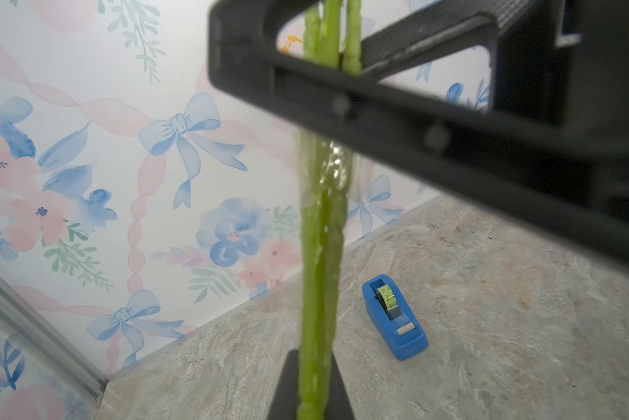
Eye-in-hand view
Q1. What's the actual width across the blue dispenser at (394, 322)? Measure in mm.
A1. 60 mm

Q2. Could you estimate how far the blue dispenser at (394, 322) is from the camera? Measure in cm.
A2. 42.5 cm

